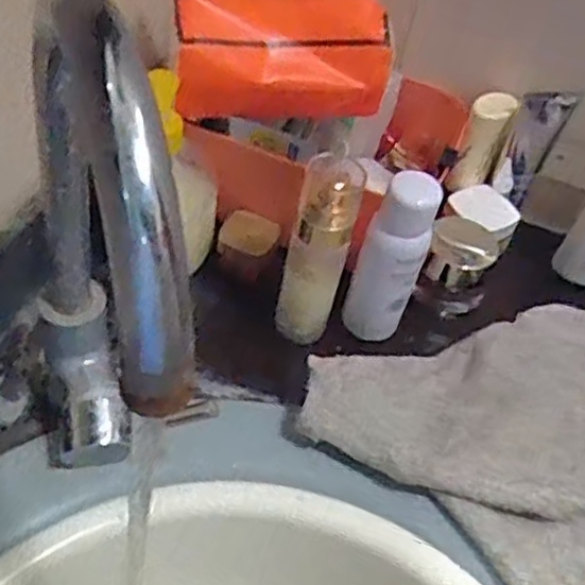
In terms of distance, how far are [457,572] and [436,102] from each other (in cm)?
41.3

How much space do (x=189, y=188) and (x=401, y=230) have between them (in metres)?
0.171

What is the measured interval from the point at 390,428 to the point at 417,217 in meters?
0.139

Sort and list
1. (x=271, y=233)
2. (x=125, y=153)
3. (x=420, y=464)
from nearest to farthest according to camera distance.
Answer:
(x=125, y=153) → (x=420, y=464) → (x=271, y=233)

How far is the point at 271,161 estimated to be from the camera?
58.0 cm

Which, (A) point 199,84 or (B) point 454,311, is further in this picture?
(B) point 454,311

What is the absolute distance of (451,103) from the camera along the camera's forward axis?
0.680m

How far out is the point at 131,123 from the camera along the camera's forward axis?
21.4cm

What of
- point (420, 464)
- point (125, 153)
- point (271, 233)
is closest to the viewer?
point (125, 153)

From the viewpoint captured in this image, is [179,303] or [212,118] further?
[212,118]

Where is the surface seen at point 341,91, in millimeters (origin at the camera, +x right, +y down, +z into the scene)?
(35, -144, 533)

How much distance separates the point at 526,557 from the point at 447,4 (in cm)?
43.3

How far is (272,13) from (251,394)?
273 mm

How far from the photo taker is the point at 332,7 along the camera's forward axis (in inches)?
20.30

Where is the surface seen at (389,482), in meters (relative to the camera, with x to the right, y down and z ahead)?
(0.061, 0.121, 0.488)

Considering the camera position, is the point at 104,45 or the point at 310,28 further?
the point at 310,28

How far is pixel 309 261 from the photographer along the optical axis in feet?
1.678

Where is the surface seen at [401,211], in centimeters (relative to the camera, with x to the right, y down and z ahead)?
(7.2, -5.3, 49.6)

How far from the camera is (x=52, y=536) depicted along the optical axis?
43.2cm

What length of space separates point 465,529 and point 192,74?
0.351 m

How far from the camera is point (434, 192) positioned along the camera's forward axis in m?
0.494

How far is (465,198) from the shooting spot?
65.3 centimetres

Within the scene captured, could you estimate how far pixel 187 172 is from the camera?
0.566 m
